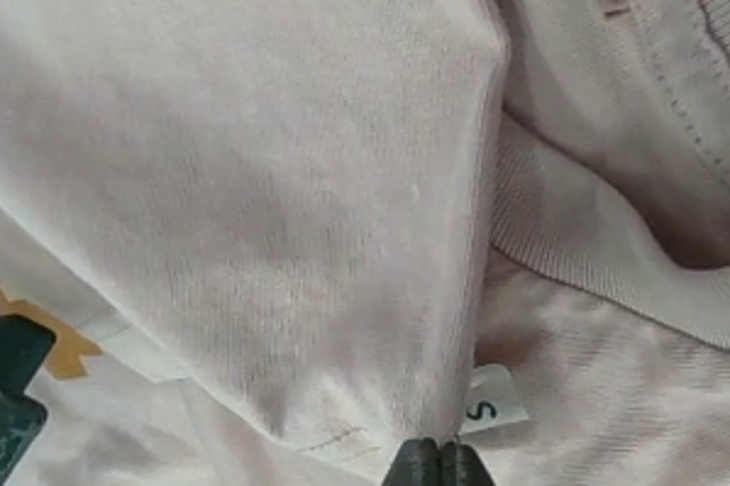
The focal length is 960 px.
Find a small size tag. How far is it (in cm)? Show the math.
Location: (494, 404)
Edge pixels: (480, 367), (494, 426)
Apparent size = √((494 - 480)² + (426 - 367)²) = 61 px
Real size ≈ 1.3 cm
Distance = focal length × real size / apparent size = 960 × 1.3 / 61 = 20.5 cm
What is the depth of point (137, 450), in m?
0.291
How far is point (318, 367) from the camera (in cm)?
17.5
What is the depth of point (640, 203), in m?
0.152
